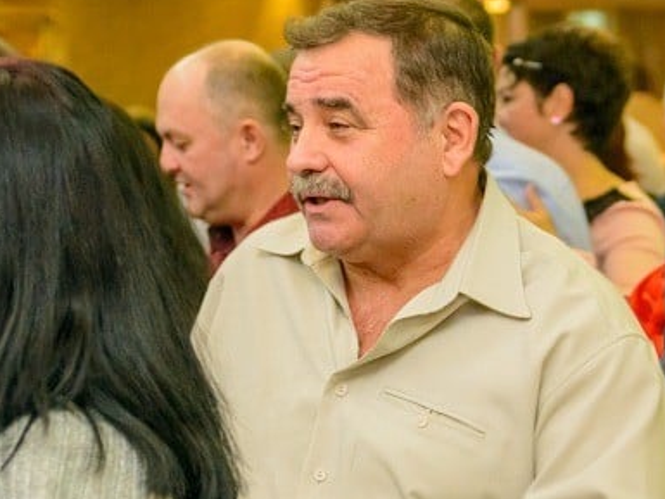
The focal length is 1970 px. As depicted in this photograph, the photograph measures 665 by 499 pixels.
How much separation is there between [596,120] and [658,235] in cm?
48

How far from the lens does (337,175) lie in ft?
8.55

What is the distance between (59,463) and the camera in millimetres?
1826

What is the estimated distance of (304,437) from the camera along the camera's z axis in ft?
8.53

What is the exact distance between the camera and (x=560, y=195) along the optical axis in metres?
4.87

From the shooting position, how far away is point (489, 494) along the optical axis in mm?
2484

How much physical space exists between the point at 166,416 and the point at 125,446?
6 centimetres

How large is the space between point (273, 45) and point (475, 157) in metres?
12.9

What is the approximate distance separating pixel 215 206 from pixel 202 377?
8.28 ft

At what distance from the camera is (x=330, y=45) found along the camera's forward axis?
2666mm

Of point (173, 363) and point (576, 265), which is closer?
point (173, 363)

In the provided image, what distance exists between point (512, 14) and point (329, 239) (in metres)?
16.4

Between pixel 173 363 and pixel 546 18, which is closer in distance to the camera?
pixel 173 363

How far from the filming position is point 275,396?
2640mm

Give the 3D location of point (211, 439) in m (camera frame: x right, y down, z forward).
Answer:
(-0.12, 0.19, 1.95)

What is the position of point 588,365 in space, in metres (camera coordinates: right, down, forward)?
(0.32, 0.14, 2.47)

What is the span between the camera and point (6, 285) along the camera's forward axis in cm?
190

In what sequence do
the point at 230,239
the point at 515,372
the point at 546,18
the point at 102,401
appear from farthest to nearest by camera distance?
1. the point at 546,18
2. the point at 230,239
3. the point at 515,372
4. the point at 102,401

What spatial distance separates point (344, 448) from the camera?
2.53 m

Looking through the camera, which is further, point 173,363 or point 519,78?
point 519,78

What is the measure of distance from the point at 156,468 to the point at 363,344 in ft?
2.70

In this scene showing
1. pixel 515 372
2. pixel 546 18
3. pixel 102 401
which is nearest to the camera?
pixel 102 401

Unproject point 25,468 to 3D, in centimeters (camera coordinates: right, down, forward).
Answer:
(-29, 20, 181)
